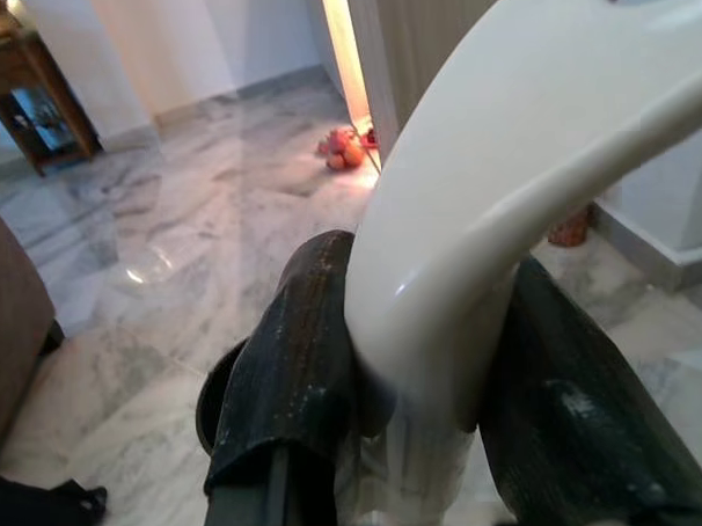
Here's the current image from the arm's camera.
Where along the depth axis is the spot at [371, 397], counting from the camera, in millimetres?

It's 66 millimetres away.

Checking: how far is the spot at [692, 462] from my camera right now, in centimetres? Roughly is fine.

Estimated at 7 centimetres.

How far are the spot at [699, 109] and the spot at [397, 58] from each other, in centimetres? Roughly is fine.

Roughly 108 centimetres.

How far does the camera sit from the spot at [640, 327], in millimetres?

Estimated at 969 millimetres.

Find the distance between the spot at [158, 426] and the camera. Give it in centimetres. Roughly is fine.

The camera is 107 centimetres from the spot at [158, 426].

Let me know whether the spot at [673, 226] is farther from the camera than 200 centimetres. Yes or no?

No

